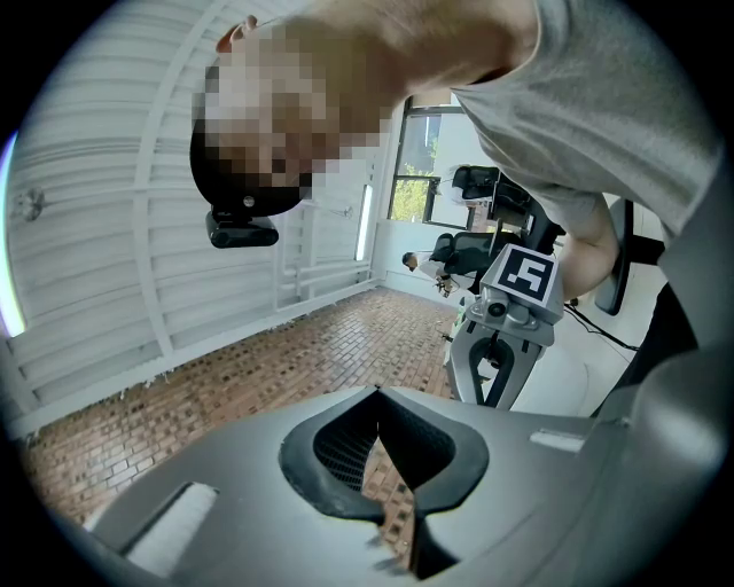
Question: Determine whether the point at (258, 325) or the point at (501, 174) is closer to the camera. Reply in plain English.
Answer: The point at (501, 174) is closest.

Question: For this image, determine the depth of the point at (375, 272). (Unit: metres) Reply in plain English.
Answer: Somewhere near 3.53 m.

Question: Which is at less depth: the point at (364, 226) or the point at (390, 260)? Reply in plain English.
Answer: Going with the point at (364, 226).

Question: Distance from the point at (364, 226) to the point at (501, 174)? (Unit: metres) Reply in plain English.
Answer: approx 2.10 m

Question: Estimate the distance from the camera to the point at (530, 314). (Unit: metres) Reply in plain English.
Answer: About 0.14 m from the camera.

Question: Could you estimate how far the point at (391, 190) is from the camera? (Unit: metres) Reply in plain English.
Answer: 3.12 m or so.

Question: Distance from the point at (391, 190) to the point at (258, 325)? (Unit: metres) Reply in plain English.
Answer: roughly 3.24 m

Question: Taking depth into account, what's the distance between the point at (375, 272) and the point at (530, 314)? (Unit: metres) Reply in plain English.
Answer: About 3.42 m apart.

